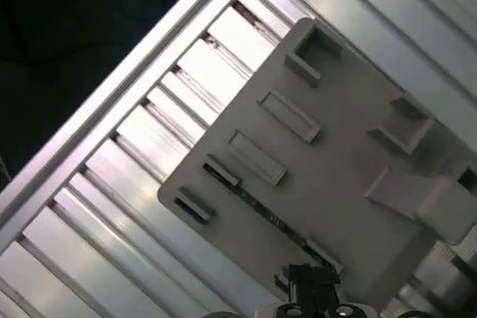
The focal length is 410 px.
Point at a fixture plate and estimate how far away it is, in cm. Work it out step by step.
Location: (349, 172)
Endpoints: (231, 103), (422, 261)
Apparent size = sqrt((422 - 231)^2 + (261 - 103)^2) = 248 px
Actual size ≈ 21.7 cm
Depth = focal length * actual size / apparent size = 410 * 21.7 / 248 = 35.9 cm
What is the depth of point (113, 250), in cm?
35.3
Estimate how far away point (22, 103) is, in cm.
114.1
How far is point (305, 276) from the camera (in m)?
0.151
